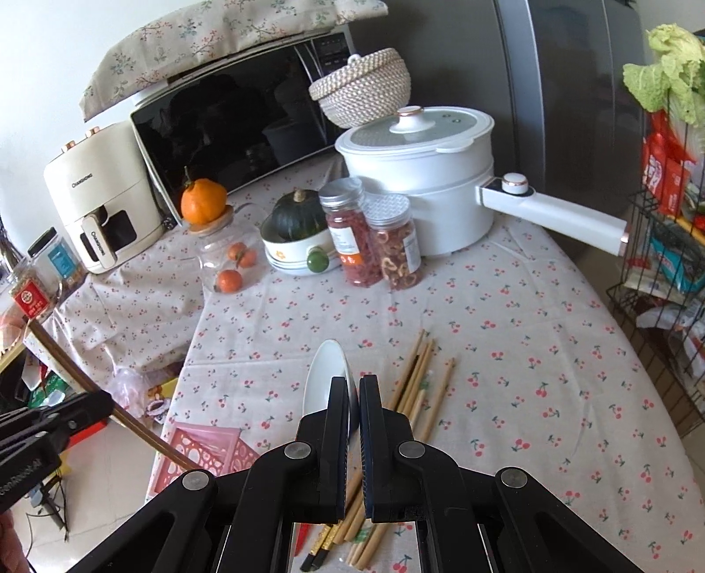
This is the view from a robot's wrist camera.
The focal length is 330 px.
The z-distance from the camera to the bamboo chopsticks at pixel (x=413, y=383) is 338 mm.
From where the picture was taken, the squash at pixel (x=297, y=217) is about 489 mm away.
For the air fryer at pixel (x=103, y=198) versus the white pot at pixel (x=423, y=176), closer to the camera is the white pot.
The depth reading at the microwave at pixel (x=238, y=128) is 539 mm.
